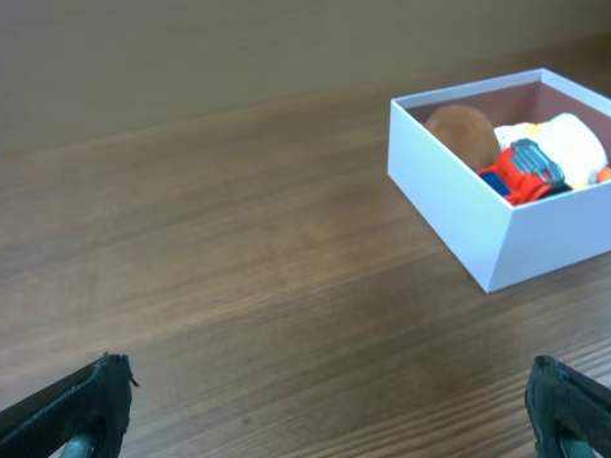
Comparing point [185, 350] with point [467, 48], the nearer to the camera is point [185, 350].
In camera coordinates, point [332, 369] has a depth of 0.302 meters.
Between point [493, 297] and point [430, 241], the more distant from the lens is point [430, 241].
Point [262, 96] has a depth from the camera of 0.639 meters.
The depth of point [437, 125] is 0.384 meters.
